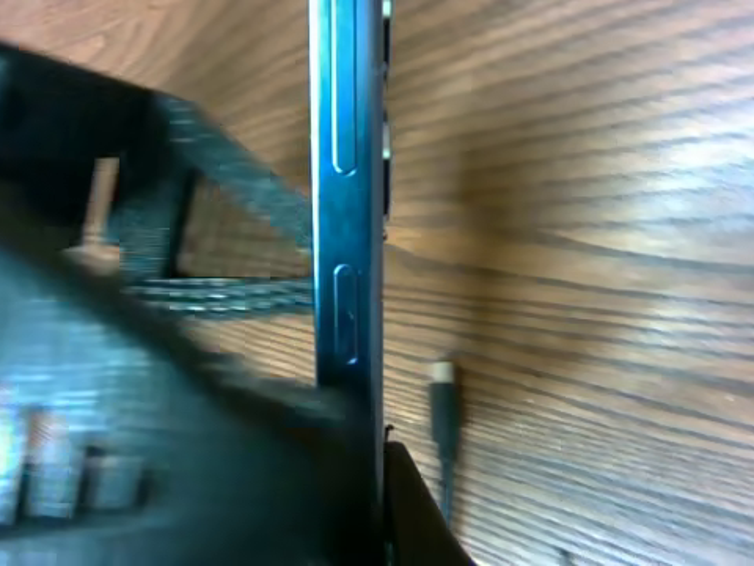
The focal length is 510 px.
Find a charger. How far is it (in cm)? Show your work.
Pixel: (446, 415)
Edge pixels: (442, 361), (453, 521)
Apparent size = √((453 − 442)² + (521 − 361)²) = 160 px
Actual size ≈ 5.7 cm
Depth = focal length × actual size / apparent size = 510 × 5.7 / 160 = 18.2 cm
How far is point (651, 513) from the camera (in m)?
0.145
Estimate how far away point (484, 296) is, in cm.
17.5
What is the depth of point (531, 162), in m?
0.166
